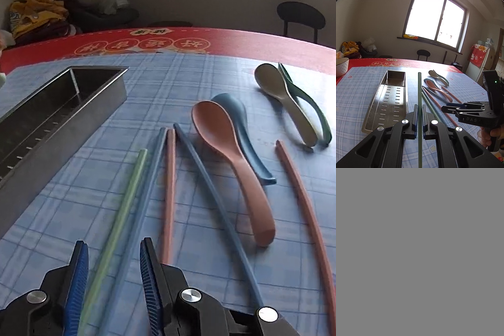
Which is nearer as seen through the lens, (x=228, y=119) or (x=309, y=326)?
(x=309, y=326)

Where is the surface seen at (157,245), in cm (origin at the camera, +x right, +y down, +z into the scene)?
(-0.6, 5.1, 16.3)

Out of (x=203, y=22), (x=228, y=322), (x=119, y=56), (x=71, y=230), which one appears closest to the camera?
(x=228, y=322)

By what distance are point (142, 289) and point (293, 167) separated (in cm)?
15.6

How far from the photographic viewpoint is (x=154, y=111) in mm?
280

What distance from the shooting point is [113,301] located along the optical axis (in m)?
0.134

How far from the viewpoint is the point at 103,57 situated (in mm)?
429

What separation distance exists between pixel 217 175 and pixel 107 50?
15.23 inches

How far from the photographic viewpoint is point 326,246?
0.505 feet

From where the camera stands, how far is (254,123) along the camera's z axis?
257 millimetres

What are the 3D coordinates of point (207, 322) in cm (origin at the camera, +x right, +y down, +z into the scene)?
(1.4, 4.5, 6.5)

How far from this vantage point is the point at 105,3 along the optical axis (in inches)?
36.98

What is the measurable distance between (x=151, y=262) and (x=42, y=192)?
0.147 m

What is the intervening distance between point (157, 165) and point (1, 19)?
3.585ft

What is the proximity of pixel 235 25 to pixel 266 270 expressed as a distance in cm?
127.2

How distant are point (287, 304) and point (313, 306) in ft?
0.068

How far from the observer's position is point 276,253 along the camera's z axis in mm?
154

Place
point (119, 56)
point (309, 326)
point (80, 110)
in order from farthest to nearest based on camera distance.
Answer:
point (119, 56)
point (80, 110)
point (309, 326)

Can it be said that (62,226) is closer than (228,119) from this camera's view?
Yes

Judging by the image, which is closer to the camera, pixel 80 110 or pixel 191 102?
pixel 80 110

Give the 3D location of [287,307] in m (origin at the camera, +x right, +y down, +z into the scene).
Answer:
(0.079, 0.081, 0.127)

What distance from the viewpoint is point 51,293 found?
73 millimetres

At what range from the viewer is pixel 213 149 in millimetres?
213
